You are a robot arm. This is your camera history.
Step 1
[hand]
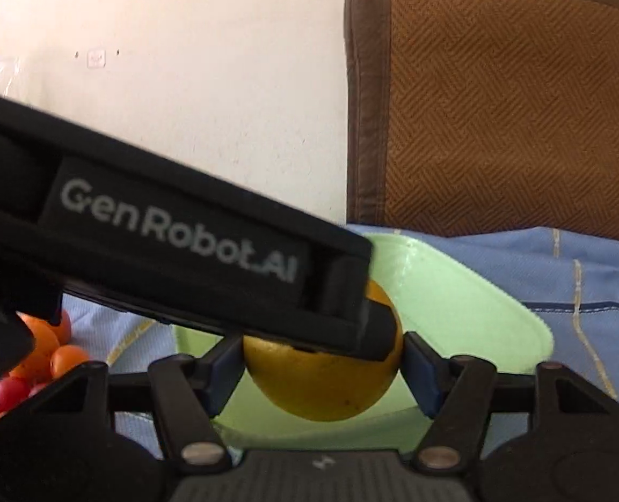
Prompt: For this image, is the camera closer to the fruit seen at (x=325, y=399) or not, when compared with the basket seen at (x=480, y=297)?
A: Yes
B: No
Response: A

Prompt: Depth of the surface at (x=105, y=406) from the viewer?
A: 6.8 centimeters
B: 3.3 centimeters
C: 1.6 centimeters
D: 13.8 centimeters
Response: A

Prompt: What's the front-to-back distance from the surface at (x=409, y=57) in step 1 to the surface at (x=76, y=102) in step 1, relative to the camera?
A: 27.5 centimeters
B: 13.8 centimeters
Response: B

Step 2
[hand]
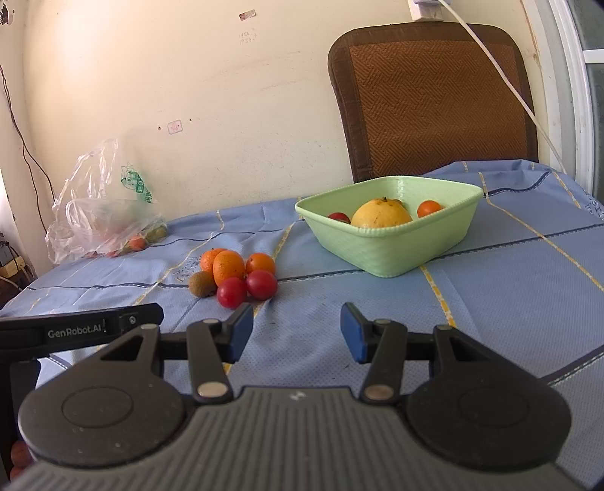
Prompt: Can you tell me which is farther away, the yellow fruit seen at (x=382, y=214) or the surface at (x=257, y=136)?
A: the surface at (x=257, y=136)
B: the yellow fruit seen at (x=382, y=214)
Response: A

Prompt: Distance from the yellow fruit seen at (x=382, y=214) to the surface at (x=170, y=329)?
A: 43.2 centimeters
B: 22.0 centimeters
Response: B

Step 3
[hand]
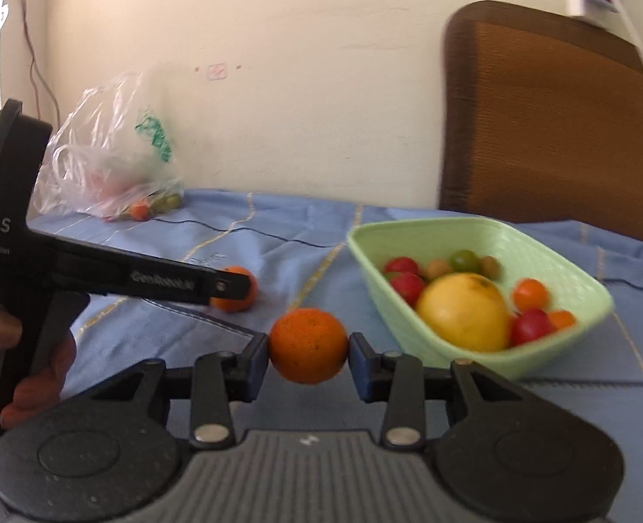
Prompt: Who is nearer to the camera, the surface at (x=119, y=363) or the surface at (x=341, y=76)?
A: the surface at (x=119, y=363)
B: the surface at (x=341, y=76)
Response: A

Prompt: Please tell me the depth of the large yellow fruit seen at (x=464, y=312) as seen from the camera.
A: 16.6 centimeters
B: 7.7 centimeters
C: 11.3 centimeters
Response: A

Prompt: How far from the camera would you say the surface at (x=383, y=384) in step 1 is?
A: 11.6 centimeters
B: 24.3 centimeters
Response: A

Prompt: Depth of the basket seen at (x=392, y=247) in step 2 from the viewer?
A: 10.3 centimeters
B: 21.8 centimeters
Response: B

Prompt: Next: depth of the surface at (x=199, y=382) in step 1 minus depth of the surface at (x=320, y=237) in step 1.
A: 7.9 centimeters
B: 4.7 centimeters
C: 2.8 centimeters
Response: C

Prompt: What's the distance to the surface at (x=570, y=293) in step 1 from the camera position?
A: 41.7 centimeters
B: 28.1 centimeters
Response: B

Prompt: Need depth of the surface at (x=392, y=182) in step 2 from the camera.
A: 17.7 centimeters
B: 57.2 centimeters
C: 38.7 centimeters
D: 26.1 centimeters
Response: C

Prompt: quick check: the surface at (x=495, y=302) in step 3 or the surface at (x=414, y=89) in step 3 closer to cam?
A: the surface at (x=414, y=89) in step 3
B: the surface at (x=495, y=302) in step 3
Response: B

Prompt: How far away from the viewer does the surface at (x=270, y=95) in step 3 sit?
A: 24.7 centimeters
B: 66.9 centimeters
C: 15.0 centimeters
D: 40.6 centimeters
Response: D

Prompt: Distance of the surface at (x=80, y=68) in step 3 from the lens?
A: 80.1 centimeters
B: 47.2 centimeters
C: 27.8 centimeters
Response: B

